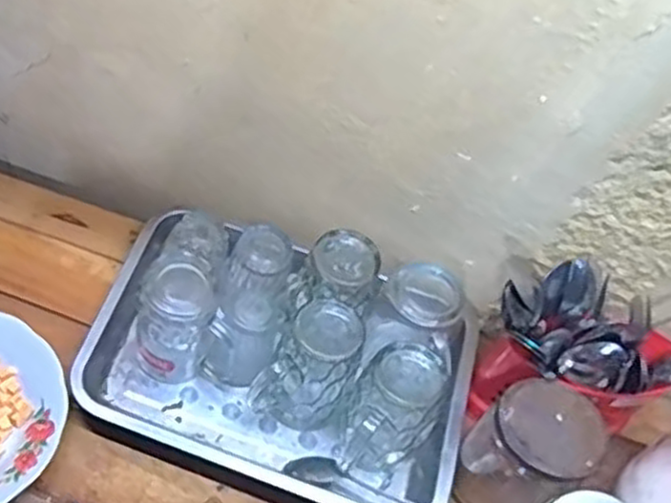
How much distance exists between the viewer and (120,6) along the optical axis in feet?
2.154

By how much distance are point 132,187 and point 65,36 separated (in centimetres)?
19.4

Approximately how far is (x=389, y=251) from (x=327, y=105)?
0.182 meters

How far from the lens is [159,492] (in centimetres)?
65.5

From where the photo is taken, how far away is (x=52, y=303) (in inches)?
29.48

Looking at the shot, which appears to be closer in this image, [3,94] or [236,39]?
[236,39]

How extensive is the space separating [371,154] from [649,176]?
0.217 meters

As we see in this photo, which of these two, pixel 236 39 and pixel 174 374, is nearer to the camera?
pixel 236 39

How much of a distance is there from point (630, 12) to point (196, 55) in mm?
334

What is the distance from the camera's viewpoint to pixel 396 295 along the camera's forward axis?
0.723 m

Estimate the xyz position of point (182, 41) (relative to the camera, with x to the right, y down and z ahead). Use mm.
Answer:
(-139, -190, 670)

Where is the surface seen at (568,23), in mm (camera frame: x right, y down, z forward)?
(153, -158, 583)

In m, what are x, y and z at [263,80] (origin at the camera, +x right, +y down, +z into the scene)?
(-0.067, -0.152, 0.677)

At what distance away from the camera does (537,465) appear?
2.053ft

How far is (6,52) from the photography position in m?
0.737

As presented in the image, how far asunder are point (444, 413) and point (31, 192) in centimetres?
49.8

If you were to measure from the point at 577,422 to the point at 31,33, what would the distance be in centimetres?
59.7

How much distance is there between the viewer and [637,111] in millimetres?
623

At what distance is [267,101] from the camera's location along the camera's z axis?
27.48 inches

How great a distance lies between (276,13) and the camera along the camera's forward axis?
24.52 inches
